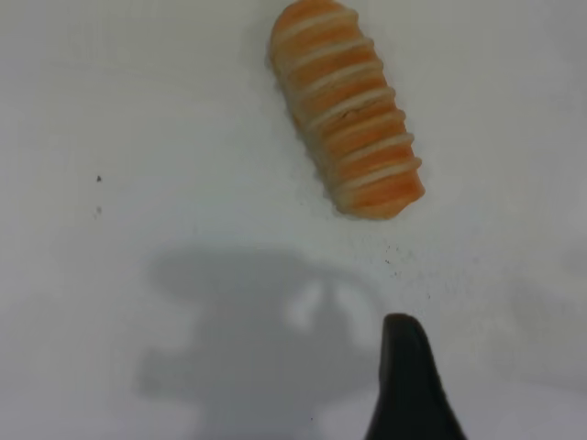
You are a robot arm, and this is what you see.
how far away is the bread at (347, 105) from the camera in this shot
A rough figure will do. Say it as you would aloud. Thirty-one centimetres.
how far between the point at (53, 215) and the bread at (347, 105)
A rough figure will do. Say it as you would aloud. Eighteen centimetres.
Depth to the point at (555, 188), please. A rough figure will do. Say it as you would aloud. Thirty-eight centimetres.
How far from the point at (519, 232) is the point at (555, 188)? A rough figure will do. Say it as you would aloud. Four centimetres.
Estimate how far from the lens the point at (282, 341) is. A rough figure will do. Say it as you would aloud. Thirty-four centimetres.
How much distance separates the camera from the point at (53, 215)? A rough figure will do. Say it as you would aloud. Thirty-four centimetres.
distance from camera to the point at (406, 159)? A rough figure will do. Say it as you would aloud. Thirty-two centimetres.
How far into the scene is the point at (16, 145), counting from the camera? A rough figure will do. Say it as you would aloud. Thirty-four centimetres.
